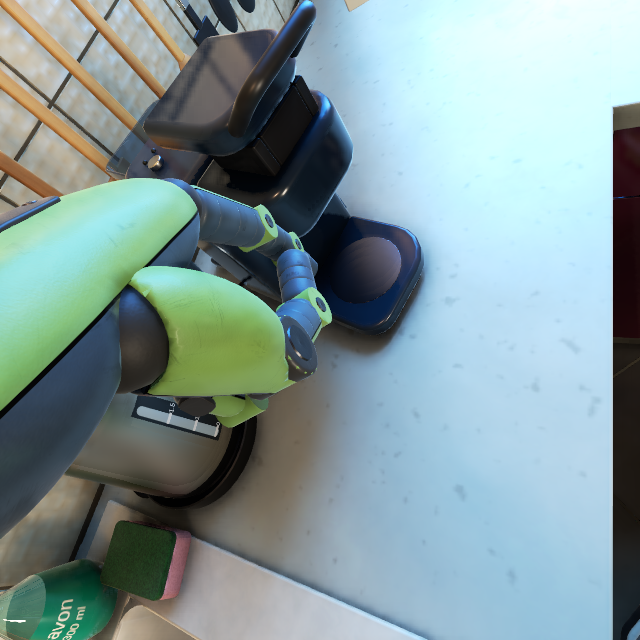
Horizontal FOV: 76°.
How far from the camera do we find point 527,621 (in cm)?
31.3

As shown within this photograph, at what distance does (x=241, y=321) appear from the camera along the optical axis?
9.3 centimetres

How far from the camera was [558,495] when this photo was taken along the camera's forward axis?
336 mm

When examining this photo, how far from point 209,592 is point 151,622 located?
14.0cm

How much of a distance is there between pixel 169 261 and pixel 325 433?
388 mm

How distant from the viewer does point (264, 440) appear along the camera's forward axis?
48.5 cm

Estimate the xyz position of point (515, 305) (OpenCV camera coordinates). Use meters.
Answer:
(0.201, -0.015, 0.417)

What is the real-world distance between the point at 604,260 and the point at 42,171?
63.0 centimetres

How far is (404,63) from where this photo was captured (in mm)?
661

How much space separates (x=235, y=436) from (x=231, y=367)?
41.1cm

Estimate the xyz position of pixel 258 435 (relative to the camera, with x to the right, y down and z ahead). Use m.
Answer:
(-0.074, 0.140, 0.492)

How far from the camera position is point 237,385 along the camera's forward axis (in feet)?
0.332

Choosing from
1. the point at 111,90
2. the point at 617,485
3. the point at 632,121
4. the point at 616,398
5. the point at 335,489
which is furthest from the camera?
the point at 616,398

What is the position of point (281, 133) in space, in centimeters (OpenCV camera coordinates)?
(-2.8, -13.5, 29.5)

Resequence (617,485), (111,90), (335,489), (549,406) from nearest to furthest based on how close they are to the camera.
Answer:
1. (549,406)
2. (335,489)
3. (111,90)
4. (617,485)

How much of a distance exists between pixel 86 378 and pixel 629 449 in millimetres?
1318

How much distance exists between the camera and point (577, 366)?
0.369m

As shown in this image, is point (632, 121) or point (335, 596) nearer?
point (335, 596)

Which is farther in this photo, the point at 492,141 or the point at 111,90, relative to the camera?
the point at 111,90

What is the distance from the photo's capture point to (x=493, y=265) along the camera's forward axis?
0.446 meters

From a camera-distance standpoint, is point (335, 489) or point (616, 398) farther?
point (616, 398)

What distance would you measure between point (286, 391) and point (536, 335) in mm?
282

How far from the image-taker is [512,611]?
12.56 inches
